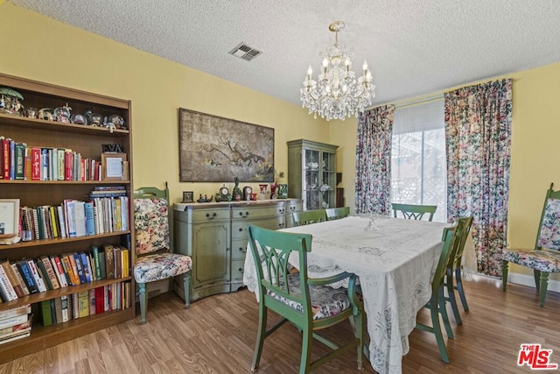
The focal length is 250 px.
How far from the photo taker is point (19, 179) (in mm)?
1782

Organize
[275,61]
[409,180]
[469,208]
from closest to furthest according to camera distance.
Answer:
[275,61], [469,208], [409,180]

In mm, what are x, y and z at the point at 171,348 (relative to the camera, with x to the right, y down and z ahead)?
(-807, 1193, 1838)

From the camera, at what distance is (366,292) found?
129 cm

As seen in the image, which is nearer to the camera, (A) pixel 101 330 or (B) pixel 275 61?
(A) pixel 101 330

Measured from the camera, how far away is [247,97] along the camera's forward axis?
3.54m

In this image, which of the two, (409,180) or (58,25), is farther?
(409,180)

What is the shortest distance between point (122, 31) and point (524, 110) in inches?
178

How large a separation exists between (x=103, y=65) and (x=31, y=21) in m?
0.52

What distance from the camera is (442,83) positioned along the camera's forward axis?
336cm

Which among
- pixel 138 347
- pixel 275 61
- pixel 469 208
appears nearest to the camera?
pixel 138 347

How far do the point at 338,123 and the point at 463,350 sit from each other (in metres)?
3.81

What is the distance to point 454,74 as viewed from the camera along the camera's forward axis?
3.07 metres

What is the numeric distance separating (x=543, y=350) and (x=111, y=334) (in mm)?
3281

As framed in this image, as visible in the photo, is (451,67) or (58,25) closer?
(58,25)

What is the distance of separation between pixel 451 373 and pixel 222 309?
1851 mm

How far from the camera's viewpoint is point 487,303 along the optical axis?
2.52 meters

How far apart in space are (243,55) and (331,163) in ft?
8.09

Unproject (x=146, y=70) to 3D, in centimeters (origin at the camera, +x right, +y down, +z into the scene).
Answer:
(-141, -123, 263)

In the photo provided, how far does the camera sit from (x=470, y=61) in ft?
9.07

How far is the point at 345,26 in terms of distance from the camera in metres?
2.13

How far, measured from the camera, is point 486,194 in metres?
3.17

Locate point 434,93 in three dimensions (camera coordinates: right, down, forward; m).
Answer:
(2.27, -1.38, 3.64)
